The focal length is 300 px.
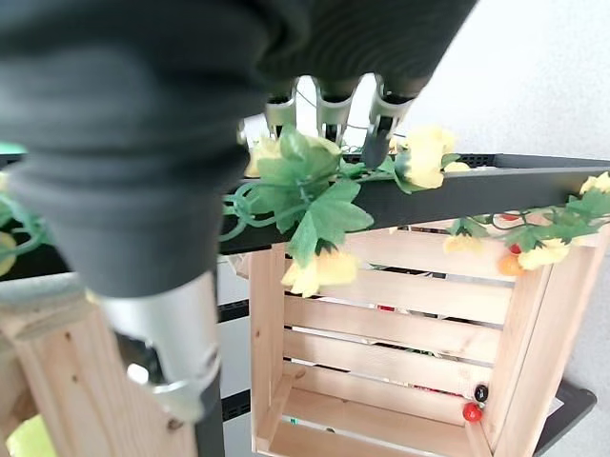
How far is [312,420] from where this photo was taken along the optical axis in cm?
54.5

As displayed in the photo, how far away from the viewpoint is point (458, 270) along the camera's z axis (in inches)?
20.40

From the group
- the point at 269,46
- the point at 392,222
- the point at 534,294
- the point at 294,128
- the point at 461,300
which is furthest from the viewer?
the point at 461,300

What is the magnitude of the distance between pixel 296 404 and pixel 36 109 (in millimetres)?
623

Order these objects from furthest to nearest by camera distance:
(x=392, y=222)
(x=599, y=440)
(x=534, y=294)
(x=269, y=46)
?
(x=599, y=440), (x=534, y=294), (x=392, y=222), (x=269, y=46)

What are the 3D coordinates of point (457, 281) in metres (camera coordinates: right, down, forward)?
(0.288, 0.066, 0.523)

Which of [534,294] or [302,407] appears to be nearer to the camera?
[534,294]

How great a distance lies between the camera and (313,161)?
0.16 m

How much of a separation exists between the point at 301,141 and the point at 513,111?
0.89 m

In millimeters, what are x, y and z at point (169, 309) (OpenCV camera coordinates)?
(-27, 15, 67)

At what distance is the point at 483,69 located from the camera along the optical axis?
2.608ft

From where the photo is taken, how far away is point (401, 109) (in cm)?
13.3

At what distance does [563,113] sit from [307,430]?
3.025 feet

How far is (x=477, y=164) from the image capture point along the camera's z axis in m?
0.77

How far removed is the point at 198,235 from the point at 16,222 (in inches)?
4.73

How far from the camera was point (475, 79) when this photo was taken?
2.654 ft

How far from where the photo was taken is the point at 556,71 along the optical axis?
72.0 cm

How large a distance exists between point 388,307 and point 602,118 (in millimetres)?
695

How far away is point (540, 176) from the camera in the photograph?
10.64 inches

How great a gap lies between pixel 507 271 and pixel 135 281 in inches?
23.03

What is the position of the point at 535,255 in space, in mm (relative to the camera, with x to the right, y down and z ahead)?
(262, 13, 323)

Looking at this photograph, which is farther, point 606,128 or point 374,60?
point 606,128

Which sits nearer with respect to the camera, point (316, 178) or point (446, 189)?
point (316, 178)
